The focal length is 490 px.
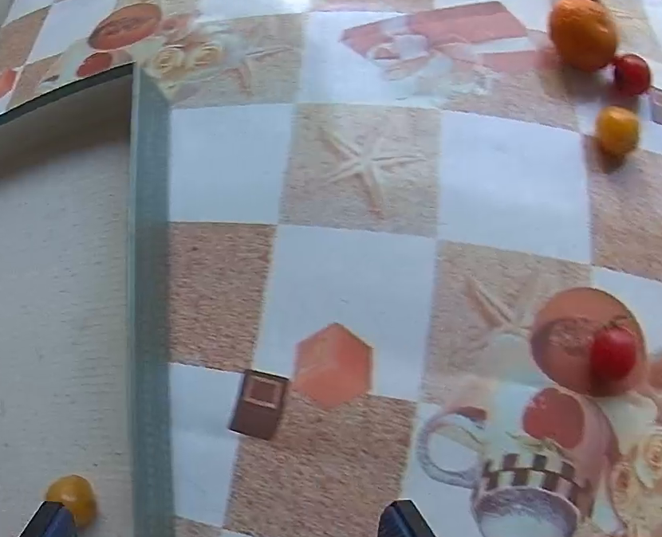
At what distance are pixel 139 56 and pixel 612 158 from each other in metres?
0.251

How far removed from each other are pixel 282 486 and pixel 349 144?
14.6cm

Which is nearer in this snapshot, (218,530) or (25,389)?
(218,530)

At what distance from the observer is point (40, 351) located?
203mm

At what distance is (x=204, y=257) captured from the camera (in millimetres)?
209

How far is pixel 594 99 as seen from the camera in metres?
0.205

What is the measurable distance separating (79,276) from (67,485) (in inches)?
3.90

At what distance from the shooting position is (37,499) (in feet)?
0.589

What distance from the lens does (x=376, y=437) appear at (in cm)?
17.5

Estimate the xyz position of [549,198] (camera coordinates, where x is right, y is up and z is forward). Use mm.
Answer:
(93, 33, 194)

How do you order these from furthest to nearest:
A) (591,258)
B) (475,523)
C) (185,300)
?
(185,300), (591,258), (475,523)

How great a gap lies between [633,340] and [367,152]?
132mm

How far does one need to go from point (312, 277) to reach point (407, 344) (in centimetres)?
4.6

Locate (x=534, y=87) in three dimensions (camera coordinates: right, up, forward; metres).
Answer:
(0.100, 0.090, 0.211)

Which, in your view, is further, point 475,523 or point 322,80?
point 322,80

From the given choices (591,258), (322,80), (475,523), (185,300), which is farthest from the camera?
(322,80)

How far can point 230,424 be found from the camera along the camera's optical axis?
18.5 centimetres

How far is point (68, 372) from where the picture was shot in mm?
198

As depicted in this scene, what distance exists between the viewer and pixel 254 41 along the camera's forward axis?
0.242 m

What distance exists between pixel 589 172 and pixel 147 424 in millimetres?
213

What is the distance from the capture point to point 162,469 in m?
0.172

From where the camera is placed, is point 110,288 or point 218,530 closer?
point 218,530

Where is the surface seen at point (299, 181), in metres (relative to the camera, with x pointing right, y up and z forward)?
(-0.013, 0.038, 0.212)
